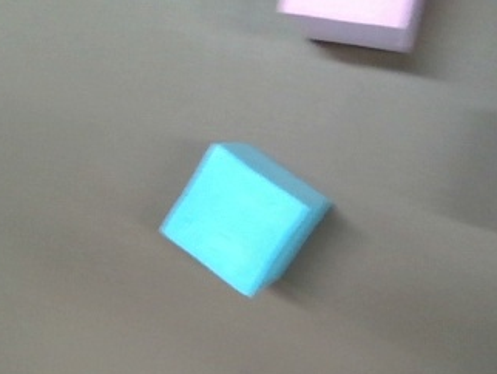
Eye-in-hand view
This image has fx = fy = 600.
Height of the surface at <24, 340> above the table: 0.0 centimetres.
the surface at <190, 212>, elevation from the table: 6.5 centimetres.
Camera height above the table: 36.5 centimetres.
